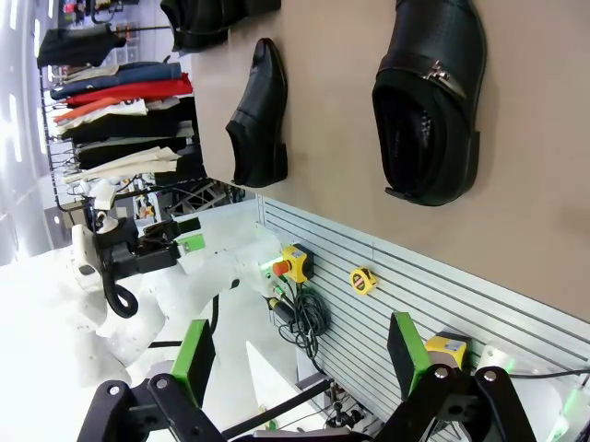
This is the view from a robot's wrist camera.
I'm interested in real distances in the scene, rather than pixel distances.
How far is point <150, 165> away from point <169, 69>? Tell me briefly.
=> About 0.549 m apart.
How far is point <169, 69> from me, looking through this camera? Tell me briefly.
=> About 1.588 m.
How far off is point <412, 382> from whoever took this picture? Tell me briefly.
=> The camera is 0.098 m from point <412, 382>.
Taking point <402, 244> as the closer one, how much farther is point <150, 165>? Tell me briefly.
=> Close to 1.318 m.
